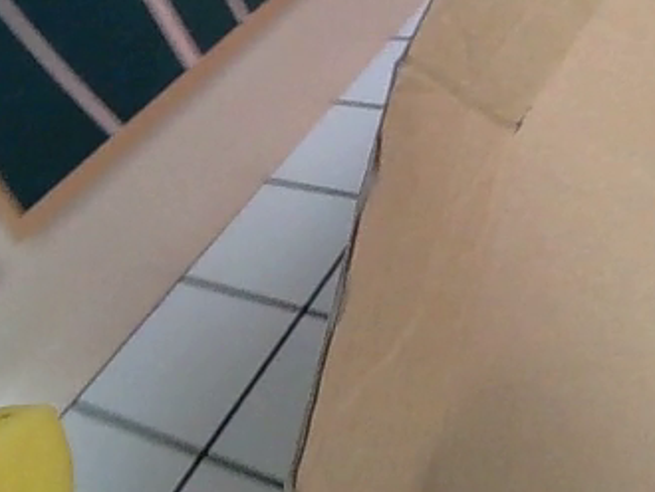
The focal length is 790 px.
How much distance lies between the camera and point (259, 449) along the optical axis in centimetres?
42.2

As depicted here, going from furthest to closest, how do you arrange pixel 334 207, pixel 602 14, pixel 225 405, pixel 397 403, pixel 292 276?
pixel 334 207 > pixel 292 276 > pixel 225 405 > pixel 602 14 > pixel 397 403

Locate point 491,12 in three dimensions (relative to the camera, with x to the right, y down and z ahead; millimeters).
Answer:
(36, -51, 166)

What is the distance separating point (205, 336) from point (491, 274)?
1.079 ft

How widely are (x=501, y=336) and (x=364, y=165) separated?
15.40 inches

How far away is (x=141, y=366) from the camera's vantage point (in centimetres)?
49.0

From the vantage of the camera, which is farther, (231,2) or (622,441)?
(231,2)

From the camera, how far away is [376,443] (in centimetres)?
16.6

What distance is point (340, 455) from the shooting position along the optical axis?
16.0 cm

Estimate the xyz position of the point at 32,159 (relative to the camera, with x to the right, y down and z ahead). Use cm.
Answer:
(-15.1, -4.6, 43.0)

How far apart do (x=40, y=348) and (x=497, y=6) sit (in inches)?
14.37

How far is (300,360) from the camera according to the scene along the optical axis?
45.7 centimetres

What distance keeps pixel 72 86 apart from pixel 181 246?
132mm

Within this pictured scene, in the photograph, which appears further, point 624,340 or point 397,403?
point 624,340

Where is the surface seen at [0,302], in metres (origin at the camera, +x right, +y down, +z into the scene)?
(-0.165, 0.028, 0.433)

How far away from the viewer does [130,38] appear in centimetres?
46.4

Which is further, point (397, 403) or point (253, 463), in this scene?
point (253, 463)

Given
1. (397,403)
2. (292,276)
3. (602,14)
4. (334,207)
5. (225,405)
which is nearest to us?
(397,403)

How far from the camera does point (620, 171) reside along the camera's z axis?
19.8 cm

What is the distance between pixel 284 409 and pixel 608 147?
0.918 feet

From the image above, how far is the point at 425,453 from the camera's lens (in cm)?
17.7

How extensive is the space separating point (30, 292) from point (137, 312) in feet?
0.258

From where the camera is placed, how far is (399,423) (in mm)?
171
